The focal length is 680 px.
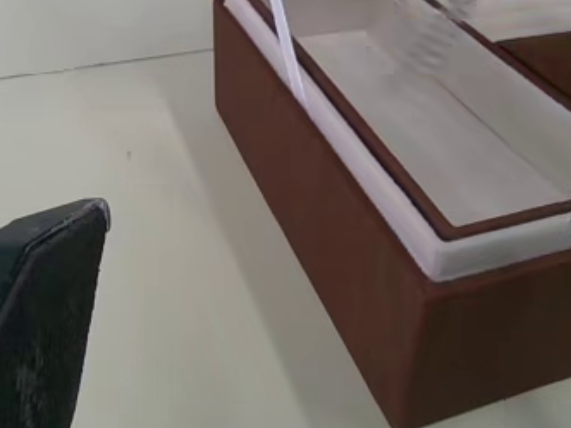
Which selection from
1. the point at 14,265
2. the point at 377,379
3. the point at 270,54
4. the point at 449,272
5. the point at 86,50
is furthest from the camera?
the point at 86,50

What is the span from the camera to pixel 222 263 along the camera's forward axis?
0.718 feet

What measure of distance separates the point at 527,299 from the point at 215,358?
0.083m

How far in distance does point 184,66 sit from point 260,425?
0.200 m

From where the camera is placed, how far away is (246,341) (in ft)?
0.639

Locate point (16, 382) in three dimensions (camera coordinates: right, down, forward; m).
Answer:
(-0.027, 0.017, 0.070)

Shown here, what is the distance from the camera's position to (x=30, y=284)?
73 mm

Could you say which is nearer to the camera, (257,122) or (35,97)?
(257,122)

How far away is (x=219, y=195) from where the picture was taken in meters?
0.247

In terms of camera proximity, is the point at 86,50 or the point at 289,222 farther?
the point at 86,50

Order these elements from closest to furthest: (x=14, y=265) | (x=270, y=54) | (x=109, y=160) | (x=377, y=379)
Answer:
(x=14, y=265) < (x=377, y=379) < (x=270, y=54) < (x=109, y=160)

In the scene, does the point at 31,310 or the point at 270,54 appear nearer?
the point at 31,310

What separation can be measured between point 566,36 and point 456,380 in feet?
0.426

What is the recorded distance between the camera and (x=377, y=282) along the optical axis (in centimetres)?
16.7

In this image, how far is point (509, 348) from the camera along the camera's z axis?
0.164 meters

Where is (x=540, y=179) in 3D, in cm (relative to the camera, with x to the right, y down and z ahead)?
(7.8, -1.1, 20.8)

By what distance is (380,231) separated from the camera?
0.528ft

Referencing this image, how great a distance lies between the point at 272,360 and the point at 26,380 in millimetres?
122

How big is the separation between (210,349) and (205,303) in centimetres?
1.7

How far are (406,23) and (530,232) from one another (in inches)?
5.24

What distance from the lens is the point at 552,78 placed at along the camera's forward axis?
0.669ft

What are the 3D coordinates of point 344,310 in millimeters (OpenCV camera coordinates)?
(16, 26, 190)

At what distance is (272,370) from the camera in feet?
0.616
